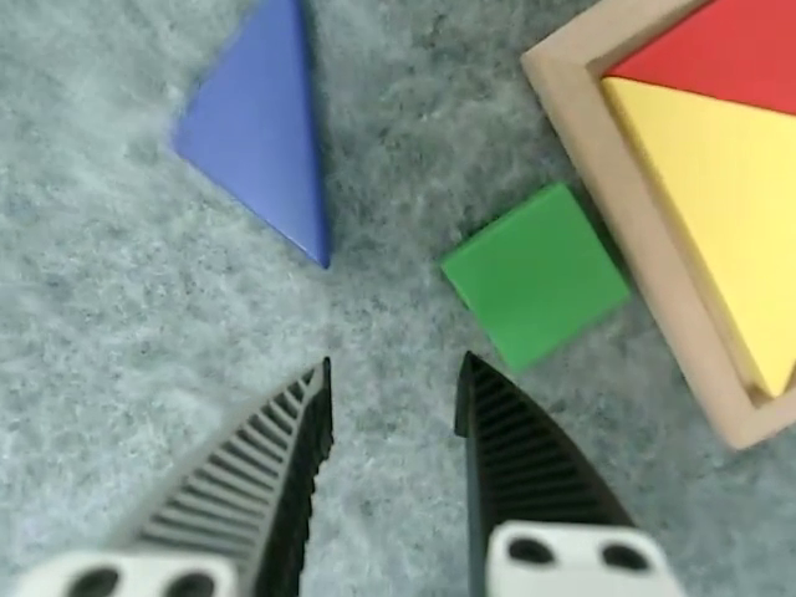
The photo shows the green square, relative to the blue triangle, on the right.
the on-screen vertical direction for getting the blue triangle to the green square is down
